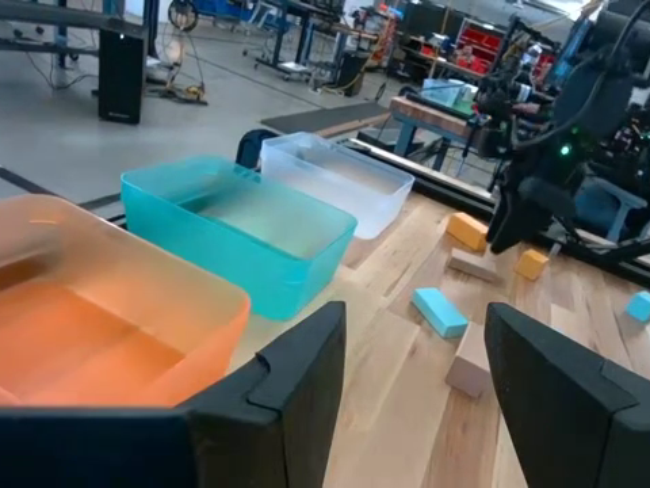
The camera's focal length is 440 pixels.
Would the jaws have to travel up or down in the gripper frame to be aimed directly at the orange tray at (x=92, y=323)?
down

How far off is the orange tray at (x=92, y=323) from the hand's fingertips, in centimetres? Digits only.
29.1

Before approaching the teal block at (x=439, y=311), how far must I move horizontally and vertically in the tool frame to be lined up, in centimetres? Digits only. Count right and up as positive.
(4.3, -15.0)

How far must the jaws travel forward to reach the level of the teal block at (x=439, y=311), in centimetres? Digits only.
28.9

